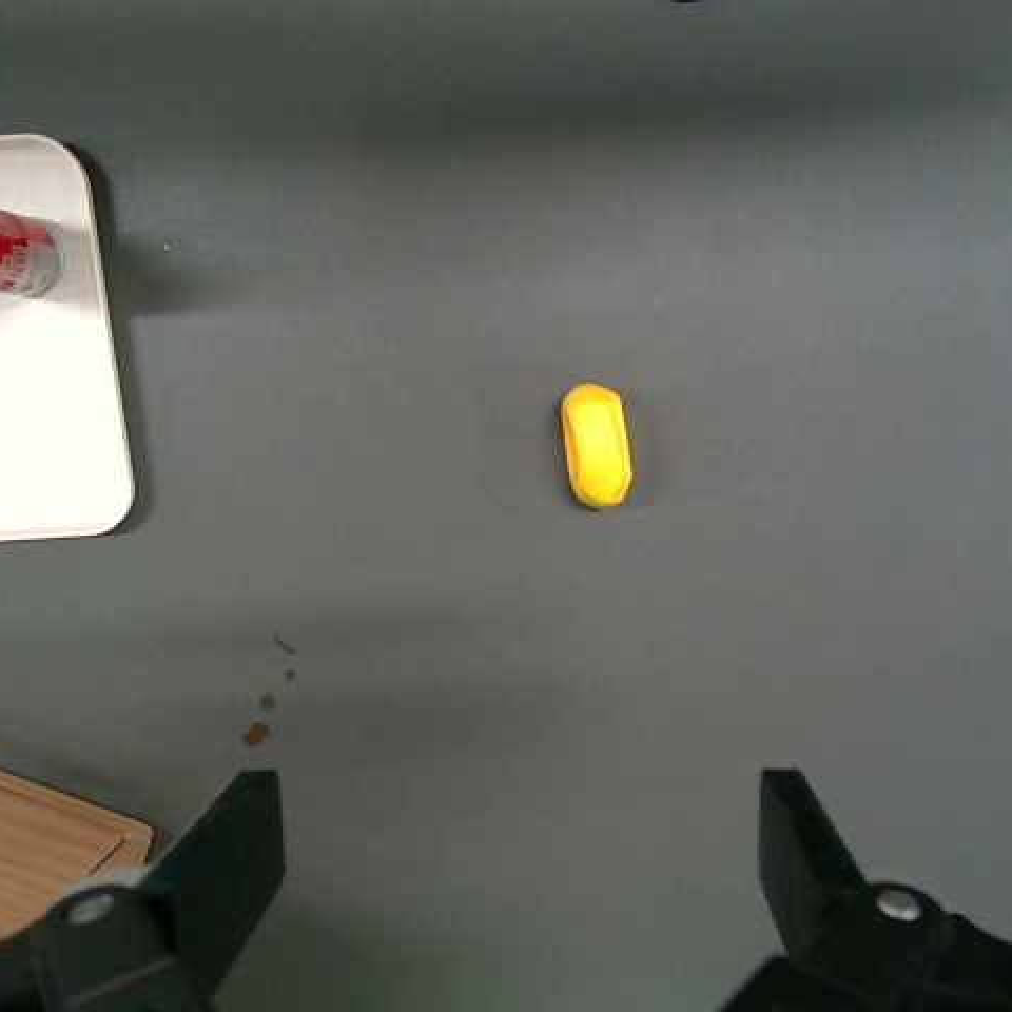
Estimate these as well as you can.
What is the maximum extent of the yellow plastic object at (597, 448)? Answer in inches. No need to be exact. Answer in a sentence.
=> The real-world length of the yellow plastic object at (597, 448) comes to approximately 3 inches.
